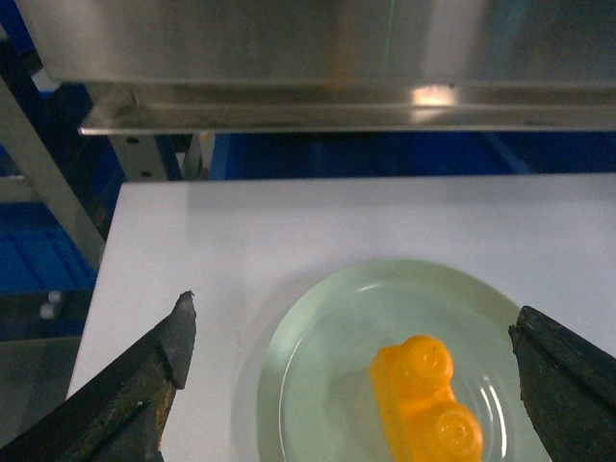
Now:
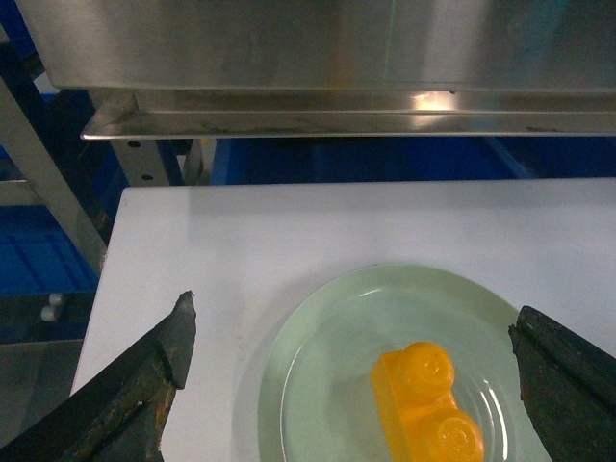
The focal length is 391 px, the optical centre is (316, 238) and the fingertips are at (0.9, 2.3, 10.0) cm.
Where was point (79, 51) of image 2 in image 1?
[76, 44]
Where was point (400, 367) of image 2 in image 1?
[399, 361]
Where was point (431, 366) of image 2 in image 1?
[430, 359]
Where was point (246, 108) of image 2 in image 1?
[245, 103]
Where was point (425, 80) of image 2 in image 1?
[425, 74]
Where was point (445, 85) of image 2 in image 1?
[444, 79]
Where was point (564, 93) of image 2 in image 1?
[565, 88]
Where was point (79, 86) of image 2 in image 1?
[76, 79]
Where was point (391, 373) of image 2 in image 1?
[389, 367]
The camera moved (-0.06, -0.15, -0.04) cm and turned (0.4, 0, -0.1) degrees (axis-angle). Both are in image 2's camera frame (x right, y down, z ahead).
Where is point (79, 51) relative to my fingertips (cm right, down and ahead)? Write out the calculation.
Same point in image 1: (76, 44)
Lens distortion: small
Without the rotation = (76, 44) rotated by (-0.4, 0, 0.1) degrees = (77, 47)
Disparity in y = 47 - 51 = -4 px, too small to triangulate
Depth by eye ≈ 19.9 cm
Right of the camera = (x - centre x) * depth / focal length = (79 - 316) * 19.9 / 391 = -12.1 cm
Down from the camera = (y - centre y) * depth / focal length = (51 - 238) * 19.9 / 391 = -9.5 cm
From the fingertips = (right, down, depth) - fingertips = (-12.1, -9.5, 19.9) - (0.9, 2.3, 10.0) = (-13.0, -11.8, 9.9) cm
Between the fingers? no
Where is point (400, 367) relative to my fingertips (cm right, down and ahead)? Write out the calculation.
Same point in image 1: (399, 361)
Lens distortion: small
Without the rotation = (399, 361) rotated by (-0.4, 0, 0.1) degrees = (399, 364)
Disparity in y = 364 - 367 = -3 px, too small to triangulate
Depth by eye ≈ 18.5 cm
Right of the camera = (x - centre x) * depth / focal length = (400 - 316) * 18.5 / 391 = 4.0 cm
Down from the camera = (y - centre y) * depth / focal length = (367 - 238) * 18.5 / 391 = 6.1 cm
From the fingertips = (right, down, depth) - fingertips = (4.0, 6.1, 18.5) - (0.9, 2.3, 10.0) = (3.1, 3.8, 8.5) cm
Between the fingers? no
